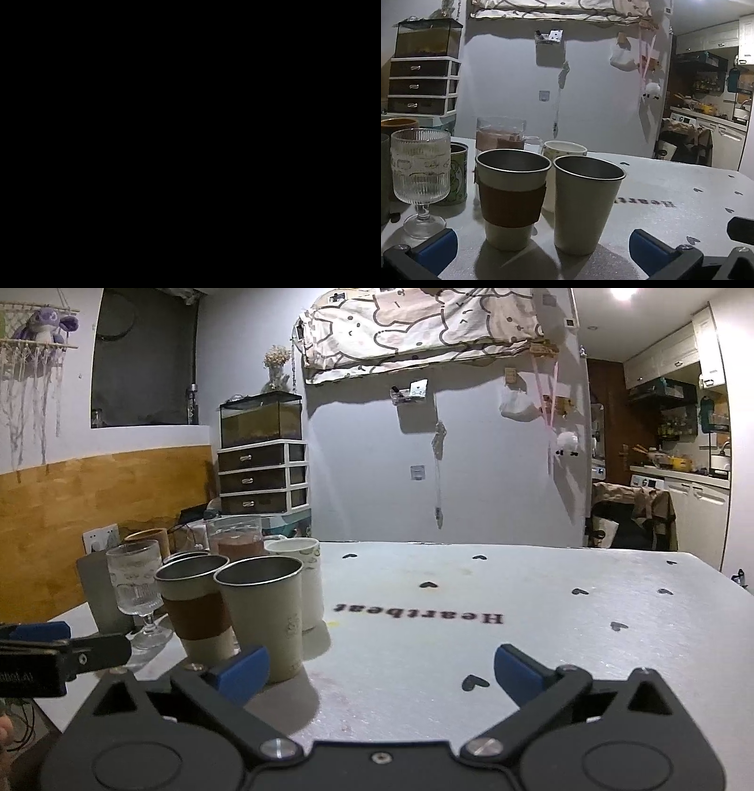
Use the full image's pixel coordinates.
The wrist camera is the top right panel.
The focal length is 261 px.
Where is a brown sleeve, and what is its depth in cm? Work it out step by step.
Position in the image: (511, 202)
Opposite edges: (480, 202), (541, 206)
Apparent size = sqrt((541 - 480)^2 + (206 - 202)^2) = 61 px
Physical size ≈ 6.8 cm
Depth = focal length * physical size / apparent size = 261 * 6.8 / 61 = 29.1 cm
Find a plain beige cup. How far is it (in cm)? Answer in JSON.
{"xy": [584, 205], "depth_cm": 27.8}
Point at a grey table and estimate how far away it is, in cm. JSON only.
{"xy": [666, 216], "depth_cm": 42.8}
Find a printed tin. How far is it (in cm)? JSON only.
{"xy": [457, 174], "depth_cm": 38.2}
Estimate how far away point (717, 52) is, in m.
2.336
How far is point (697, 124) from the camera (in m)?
2.573
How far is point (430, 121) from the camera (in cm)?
110.1
